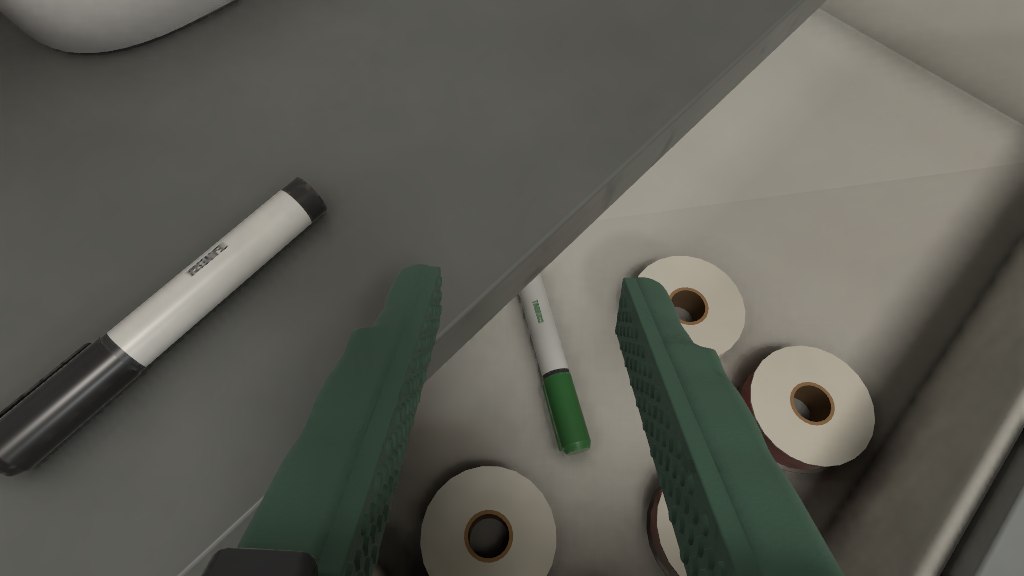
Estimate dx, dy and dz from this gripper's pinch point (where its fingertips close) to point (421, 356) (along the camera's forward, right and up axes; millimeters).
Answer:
(-36, -25, -12)

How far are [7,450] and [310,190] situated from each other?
0.127m

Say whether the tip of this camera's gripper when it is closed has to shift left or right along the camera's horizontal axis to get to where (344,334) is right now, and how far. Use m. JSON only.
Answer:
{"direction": "left", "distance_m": 0.067}

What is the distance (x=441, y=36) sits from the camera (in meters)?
0.293

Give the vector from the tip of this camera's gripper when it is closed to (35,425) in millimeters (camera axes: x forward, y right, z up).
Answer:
(25, -156, -41)

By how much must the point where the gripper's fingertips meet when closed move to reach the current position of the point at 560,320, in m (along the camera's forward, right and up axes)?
(0.236, 0.027, -0.019)

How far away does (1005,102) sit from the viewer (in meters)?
0.483

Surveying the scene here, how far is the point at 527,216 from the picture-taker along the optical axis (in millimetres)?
250

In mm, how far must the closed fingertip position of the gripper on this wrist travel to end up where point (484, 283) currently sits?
70

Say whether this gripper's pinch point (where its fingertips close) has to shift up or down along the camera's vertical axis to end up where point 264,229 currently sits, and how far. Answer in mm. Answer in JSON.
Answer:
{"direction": "up", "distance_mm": 25}

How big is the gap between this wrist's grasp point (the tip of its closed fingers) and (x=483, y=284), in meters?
0.070

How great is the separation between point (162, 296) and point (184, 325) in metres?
0.012

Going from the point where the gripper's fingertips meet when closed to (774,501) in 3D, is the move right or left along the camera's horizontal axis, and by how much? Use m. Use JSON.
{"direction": "right", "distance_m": 0.033}

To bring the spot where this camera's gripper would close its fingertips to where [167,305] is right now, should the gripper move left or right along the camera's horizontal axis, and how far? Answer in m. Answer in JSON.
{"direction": "left", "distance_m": 0.125}

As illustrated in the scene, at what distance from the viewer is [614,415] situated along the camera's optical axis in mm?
377

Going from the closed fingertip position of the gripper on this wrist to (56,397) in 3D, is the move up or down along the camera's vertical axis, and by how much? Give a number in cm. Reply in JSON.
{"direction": "down", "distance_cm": 3.2}

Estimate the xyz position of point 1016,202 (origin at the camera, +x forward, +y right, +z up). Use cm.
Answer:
(45.3, 37.6, 6.4)

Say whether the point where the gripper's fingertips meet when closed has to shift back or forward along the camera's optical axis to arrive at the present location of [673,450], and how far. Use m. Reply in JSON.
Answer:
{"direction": "back", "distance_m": 0.062}

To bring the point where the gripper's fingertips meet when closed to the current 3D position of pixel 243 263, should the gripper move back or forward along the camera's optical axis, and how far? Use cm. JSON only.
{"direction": "forward", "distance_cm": 5.5}
